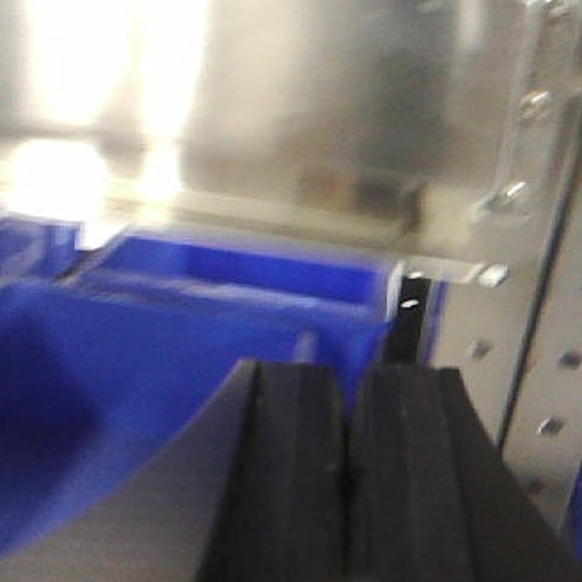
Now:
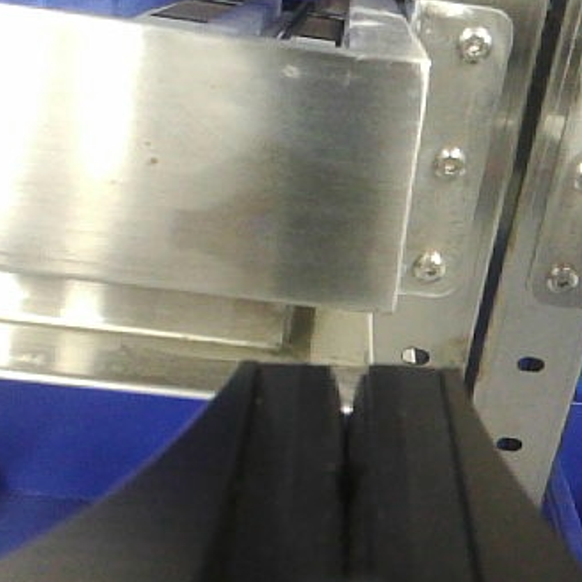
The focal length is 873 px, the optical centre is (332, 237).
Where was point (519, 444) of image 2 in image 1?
[577, 362]
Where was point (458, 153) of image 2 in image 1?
[538, 99]
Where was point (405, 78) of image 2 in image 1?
[519, 13]
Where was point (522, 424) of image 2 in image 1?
out of view
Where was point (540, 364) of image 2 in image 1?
out of view
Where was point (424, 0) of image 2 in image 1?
out of view
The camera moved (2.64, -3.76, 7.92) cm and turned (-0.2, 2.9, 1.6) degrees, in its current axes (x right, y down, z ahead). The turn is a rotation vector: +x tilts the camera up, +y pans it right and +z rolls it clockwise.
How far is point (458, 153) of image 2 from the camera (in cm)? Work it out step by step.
Match in image 1: (538, 99)
Lens distortion: small
Corrected for the turn = (538, 99) rotated by (0.2, -2.9, -1.6) degrees = (488, 92)
Disparity in y = 92 - 153 = -61 px
Pixels from centre = 92 - 237 = -145 px
Depth = (focal length · move down - pixels from centre · move ahead) / disparity = (873 · (-3.76) - (-145) · 7.92) / (-61) = (-3282.48 - (-1148.4)) / (-61) = -2134.08 / (-61) = 35.0 cm
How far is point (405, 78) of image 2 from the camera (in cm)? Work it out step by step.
Match in image 1: (519, 13)
Lens distortion: small
Corrected for the turn = (519, 13) rotated by (0.2, -2.9, -1.6) degrees = (467, 7)
Disparity in y = 7 - 78 = -71 px
Pixels from centre = 7 - 237 = -230 px
Depth = (focal length · move down - pixels from centre · move ahead) / disparity = (873 · (-3.76) - (-230) · 7.92) / (-71) = (-3282.48 - (-1821.6)) / (-71) = -1460.88 / (-71) = 20.6 cm
